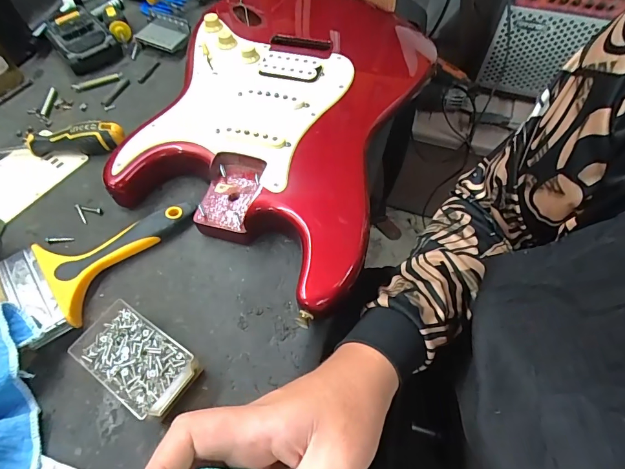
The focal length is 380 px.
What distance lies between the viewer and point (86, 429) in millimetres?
286

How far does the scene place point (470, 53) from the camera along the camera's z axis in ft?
3.594

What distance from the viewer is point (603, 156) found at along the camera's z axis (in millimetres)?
248

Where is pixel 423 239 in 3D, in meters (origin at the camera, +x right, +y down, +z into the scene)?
(0.108, 0.006, 0.380)

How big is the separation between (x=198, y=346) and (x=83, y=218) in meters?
0.202

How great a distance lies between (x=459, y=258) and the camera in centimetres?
35.2

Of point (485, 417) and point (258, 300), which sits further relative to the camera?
point (258, 300)

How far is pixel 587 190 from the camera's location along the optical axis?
27.3 cm

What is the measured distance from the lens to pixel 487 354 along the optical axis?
0.976 feet

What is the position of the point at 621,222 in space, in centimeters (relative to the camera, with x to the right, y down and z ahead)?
(17.6, -0.6, 22.7)

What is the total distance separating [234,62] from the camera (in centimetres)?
46.9

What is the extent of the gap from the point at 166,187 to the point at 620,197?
1.275 ft

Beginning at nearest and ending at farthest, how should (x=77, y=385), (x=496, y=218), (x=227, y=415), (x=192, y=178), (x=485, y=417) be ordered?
(x=227, y=415) → (x=485, y=417) → (x=77, y=385) → (x=496, y=218) → (x=192, y=178)

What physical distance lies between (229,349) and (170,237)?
131 millimetres

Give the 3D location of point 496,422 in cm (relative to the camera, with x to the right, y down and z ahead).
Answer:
(13.0, 13.4, 27.2)

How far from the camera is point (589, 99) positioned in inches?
9.95

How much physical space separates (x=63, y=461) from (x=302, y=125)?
0.355 metres

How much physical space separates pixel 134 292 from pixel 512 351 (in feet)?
1.056

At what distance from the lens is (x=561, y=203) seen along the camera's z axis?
0.284 metres

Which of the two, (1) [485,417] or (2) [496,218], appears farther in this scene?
(2) [496,218]

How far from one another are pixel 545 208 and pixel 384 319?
15.0cm

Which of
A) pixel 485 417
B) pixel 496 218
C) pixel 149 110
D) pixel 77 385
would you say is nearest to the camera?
pixel 485 417
